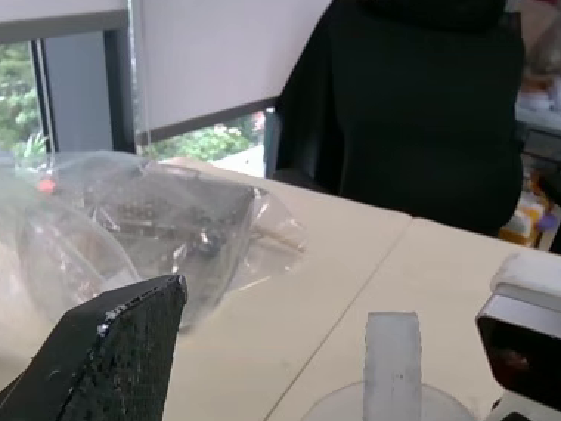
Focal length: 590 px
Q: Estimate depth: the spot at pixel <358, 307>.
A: 55.0 cm
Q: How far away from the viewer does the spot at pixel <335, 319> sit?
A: 53.2 cm
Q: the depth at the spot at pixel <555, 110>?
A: 151.5 cm
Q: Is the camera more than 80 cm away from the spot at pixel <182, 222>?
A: No
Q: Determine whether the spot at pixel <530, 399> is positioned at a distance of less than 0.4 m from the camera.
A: Yes
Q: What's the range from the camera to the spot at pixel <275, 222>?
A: 62.3 cm
